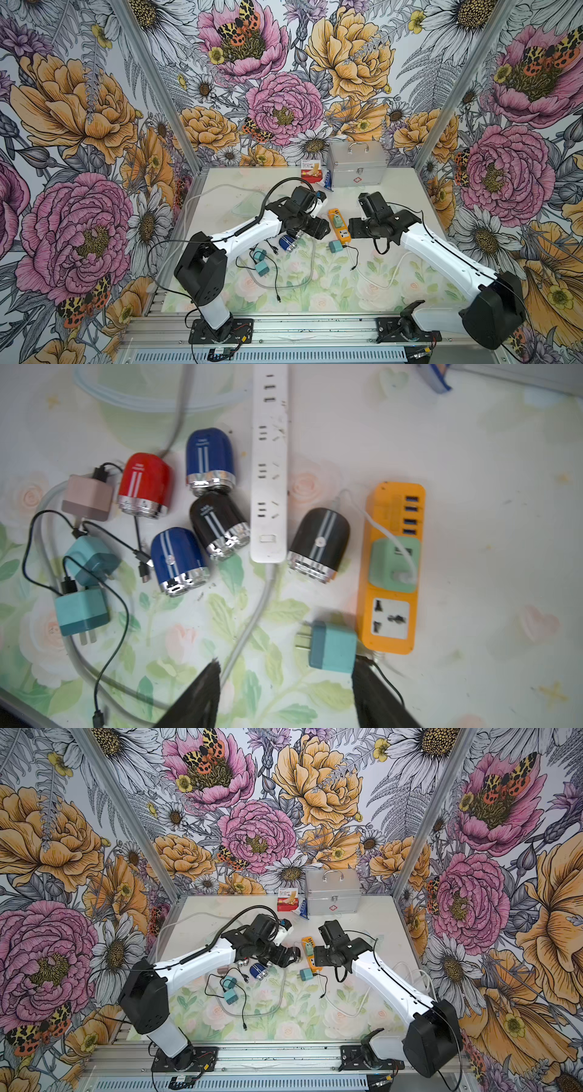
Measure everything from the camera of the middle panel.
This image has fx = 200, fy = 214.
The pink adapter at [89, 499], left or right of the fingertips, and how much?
0.246 m to the left.
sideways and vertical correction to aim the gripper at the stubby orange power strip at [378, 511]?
Approximately 0.092 m to the right and 0.031 m up.
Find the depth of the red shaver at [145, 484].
0.235 m from the camera.
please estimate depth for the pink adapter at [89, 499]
Close to 0.251 m.
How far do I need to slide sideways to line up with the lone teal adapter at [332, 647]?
Roughly 0.046 m to the right for the lone teal adapter at [332, 647].
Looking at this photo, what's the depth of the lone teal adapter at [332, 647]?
Approximately 0.207 m.
